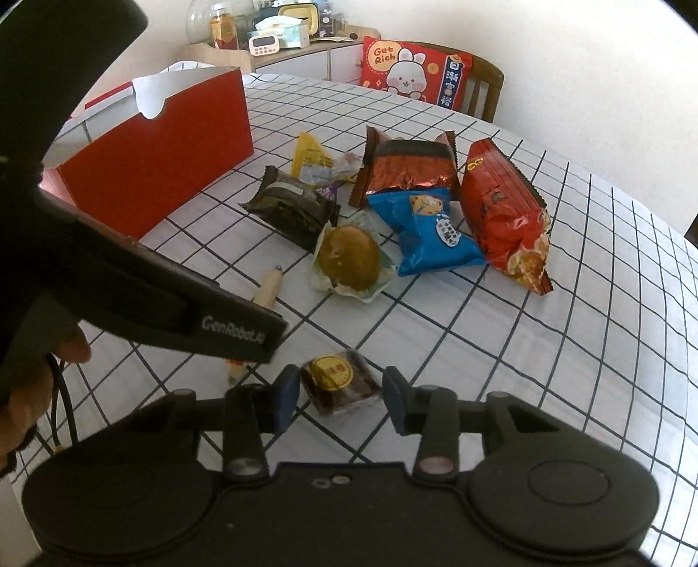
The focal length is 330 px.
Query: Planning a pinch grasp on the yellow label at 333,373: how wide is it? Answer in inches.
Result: 0.7in
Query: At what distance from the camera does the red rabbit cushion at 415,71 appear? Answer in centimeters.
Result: 79.0cm
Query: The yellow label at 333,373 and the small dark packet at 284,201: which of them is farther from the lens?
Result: the small dark packet
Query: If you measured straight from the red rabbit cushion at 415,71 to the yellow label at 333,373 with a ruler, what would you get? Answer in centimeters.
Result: 99.3cm
